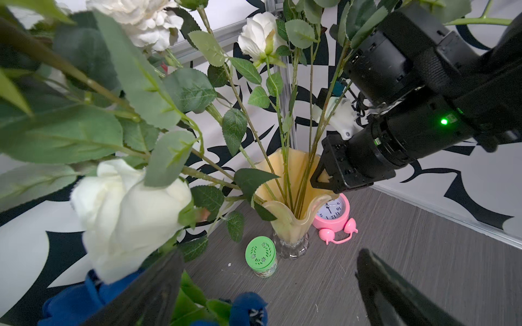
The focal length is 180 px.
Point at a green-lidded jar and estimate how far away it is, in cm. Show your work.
Pixel: (260, 254)
Edges: (245, 258), (276, 255)
Span in pixels = √((276 − 245)² + (258 − 255)²) = 31 px
Actual span ≈ 6.7 cm
Distance = focal length × actual span / span in pixels = 180 × 6.7 / 31 = 38.9 cm
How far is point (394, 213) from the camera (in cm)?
46.8
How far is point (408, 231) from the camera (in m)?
0.432
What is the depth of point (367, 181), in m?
0.223
